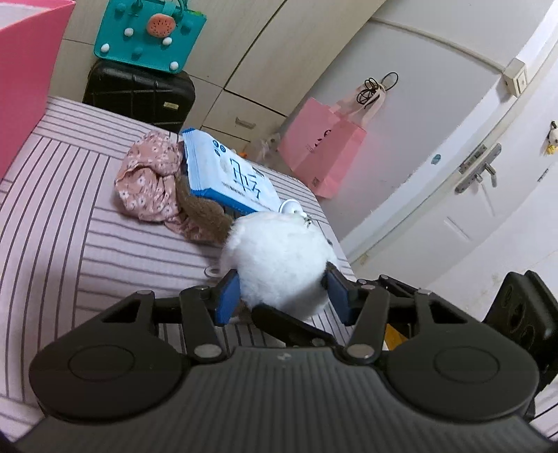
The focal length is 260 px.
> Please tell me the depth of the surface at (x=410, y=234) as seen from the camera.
81.7 centimetres.
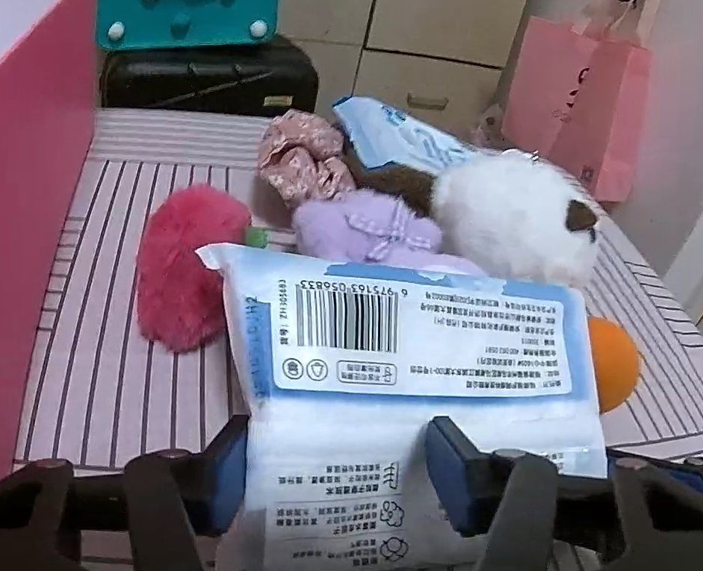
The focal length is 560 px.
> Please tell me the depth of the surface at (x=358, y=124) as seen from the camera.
31.0 centimetres.
